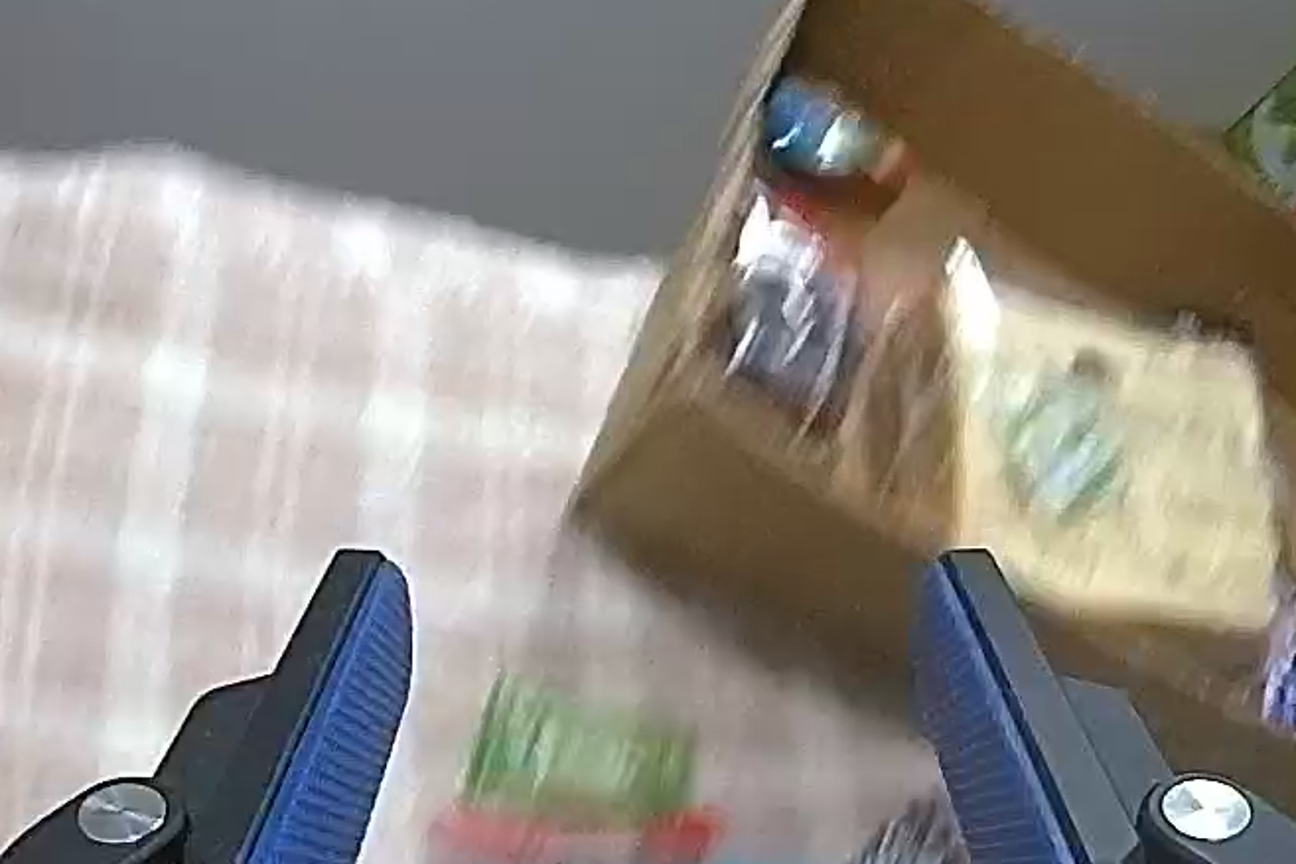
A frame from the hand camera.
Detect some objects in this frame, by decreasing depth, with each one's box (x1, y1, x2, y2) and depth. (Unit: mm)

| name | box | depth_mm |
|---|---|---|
| clear plastic snack bag | [720, 185, 856, 430] | 278 |
| green snack packet | [460, 677, 696, 825] | 226 |

